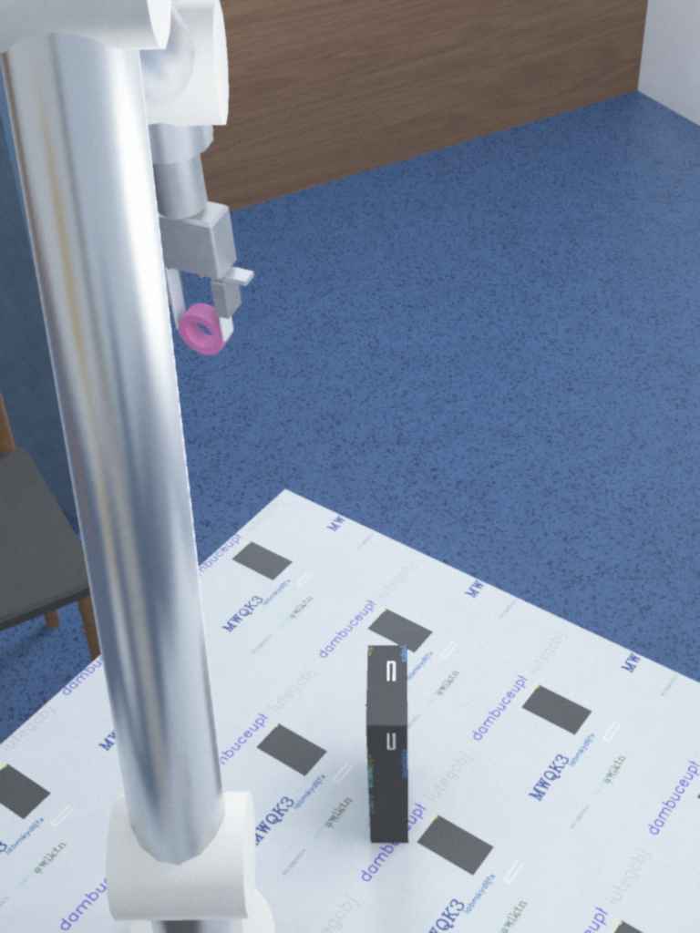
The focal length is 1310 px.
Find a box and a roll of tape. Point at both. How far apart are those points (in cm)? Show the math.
Box: at (387, 743), depth ≈ 115.5 cm
Roll of tape: at (196, 334), depth ≈ 129.3 cm
Difference across the image ≈ 41.7 cm
Depth difference = 129.3 - 115.5 = 13.8 cm
Distance = √(difference across the image² + depth difference²) = √(41.7² + 13.8²) = 43.9 cm
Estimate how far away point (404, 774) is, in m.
1.18
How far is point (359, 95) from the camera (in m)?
3.88
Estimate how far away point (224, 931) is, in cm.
110.2
